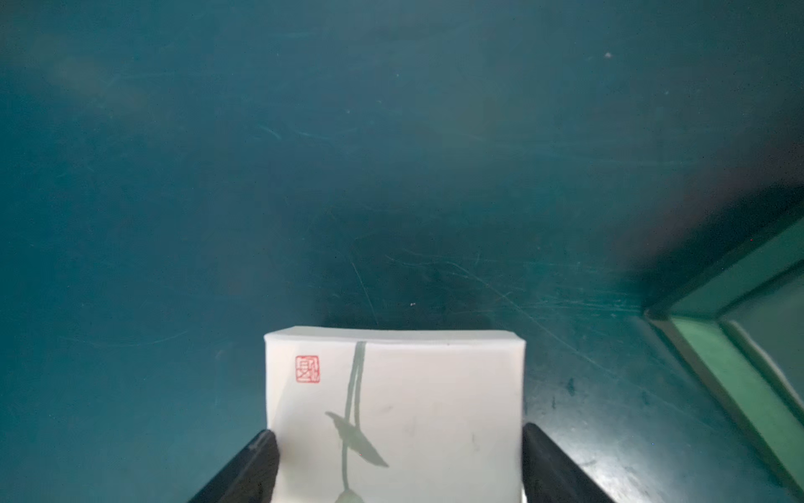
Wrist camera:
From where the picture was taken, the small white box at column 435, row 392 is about 8.3 centimetres away.
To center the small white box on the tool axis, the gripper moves 1.1 centimetres to the right and 1.9 centimetres up.
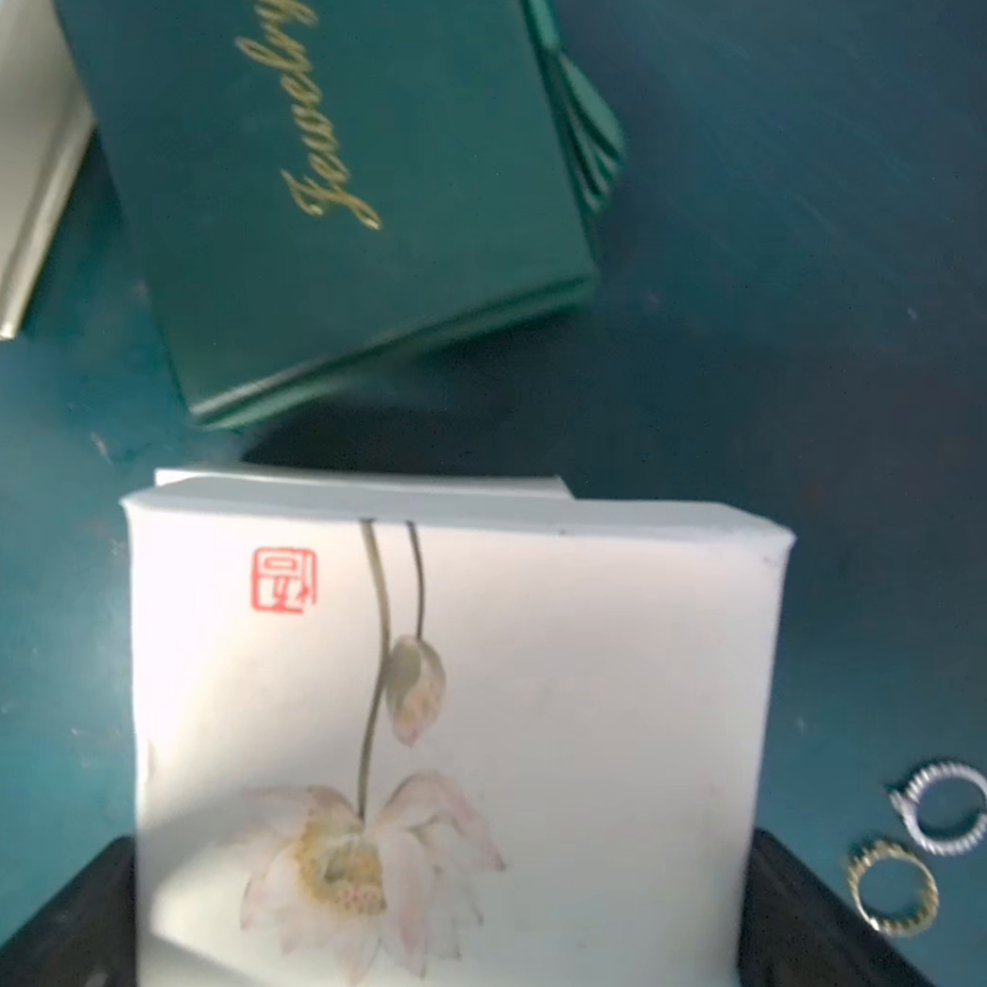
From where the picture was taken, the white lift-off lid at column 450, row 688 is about 7.9 centimetres away.
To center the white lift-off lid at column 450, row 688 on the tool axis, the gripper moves 0.1 centimetres to the left and 3.6 centimetres up.
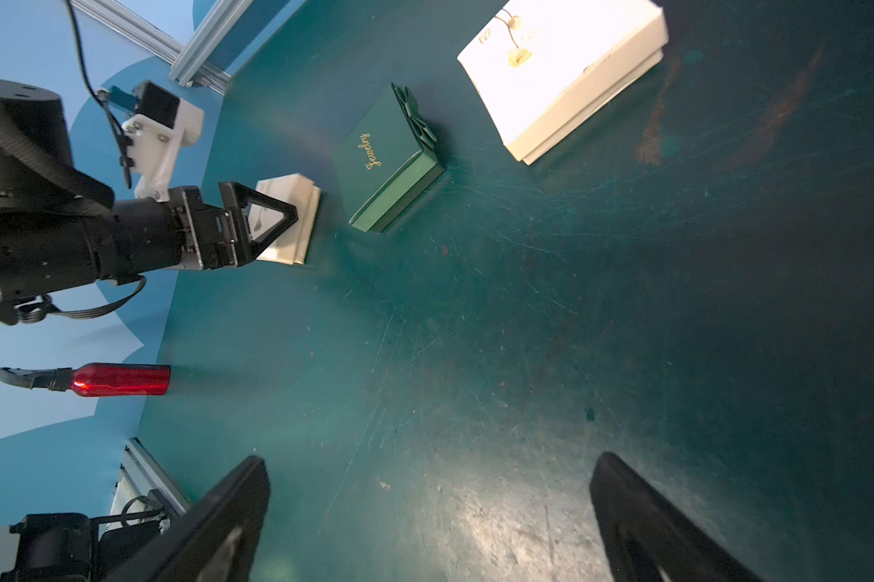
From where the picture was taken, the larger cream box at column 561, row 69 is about 18.4 centimetres away.
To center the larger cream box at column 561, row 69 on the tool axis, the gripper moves 7.0 centimetres to the right and 10.6 centimetres up.
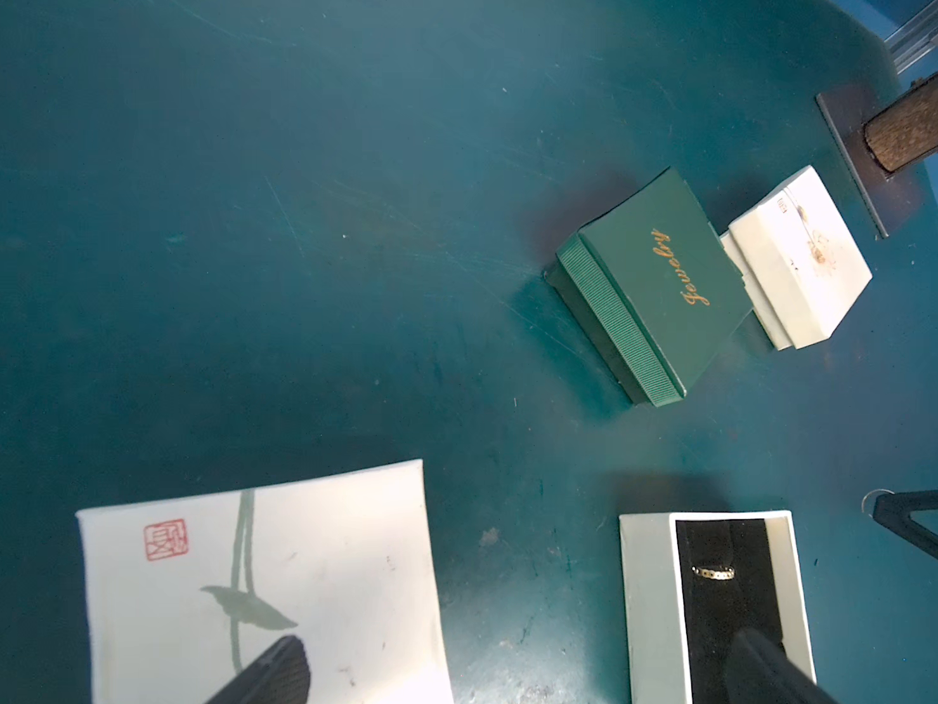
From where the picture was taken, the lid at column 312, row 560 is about 12.2 centimetres away.
